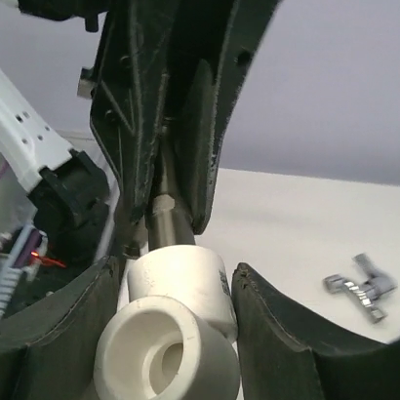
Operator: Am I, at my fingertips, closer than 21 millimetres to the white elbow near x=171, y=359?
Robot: No
